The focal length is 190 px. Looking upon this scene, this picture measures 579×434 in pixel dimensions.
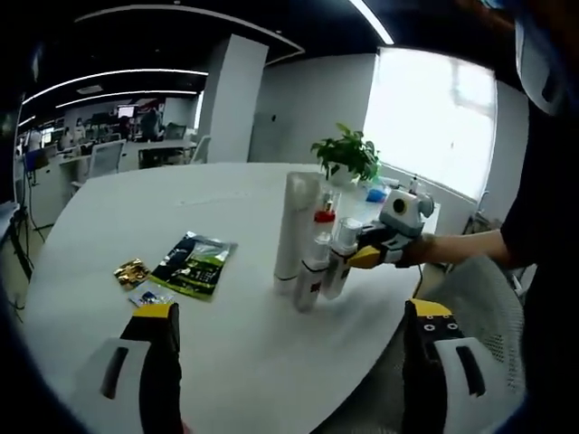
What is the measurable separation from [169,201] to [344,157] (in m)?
0.85

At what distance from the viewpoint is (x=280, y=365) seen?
17.1 cm

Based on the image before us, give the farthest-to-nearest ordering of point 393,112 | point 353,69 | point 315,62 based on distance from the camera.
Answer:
1. point 315,62
2. point 353,69
3. point 393,112

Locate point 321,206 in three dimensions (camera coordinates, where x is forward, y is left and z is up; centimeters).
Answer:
(26.4, -3.9, 1.5)

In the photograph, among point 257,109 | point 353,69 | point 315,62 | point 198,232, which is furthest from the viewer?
point 257,109

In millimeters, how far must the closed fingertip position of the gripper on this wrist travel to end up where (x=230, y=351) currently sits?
139

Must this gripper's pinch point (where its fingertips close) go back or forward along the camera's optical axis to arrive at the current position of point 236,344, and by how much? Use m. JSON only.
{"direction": "forward", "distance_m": 0.063}

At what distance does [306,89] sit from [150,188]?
312.1 centimetres

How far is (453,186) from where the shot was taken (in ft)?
5.39

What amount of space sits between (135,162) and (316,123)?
8.612 ft

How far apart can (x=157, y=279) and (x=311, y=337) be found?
0.814 ft

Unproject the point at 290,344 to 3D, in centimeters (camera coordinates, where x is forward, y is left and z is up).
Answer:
(20.1, 0.3, -16.0)

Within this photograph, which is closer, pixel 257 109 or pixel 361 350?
pixel 361 350

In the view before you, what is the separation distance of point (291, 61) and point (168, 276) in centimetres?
402.4

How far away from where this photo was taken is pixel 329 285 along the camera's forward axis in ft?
0.84

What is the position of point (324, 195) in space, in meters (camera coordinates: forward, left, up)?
(0.261, -0.043, 0.029)

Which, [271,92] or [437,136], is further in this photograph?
[271,92]

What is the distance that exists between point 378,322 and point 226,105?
3.10 m

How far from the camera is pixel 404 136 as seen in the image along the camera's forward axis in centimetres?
197.2

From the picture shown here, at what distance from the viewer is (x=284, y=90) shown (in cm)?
306.2

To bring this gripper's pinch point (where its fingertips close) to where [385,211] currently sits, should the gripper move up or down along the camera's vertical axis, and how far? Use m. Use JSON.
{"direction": "up", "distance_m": 0.061}

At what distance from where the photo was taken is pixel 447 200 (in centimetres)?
169.4

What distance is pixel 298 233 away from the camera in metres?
0.24

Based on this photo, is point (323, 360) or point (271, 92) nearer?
point (323, 360)

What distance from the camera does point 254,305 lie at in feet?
0.83

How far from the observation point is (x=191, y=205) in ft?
1.65

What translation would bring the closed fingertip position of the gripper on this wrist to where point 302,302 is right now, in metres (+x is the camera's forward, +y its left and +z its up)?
(0.126, -0.016, -0.069)
